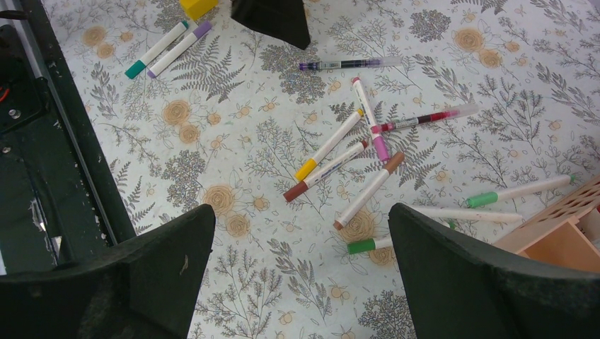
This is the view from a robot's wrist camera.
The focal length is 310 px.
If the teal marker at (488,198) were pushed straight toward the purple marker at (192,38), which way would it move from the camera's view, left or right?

left

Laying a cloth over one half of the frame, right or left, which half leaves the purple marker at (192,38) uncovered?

right

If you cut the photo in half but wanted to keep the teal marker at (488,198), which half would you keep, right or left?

right

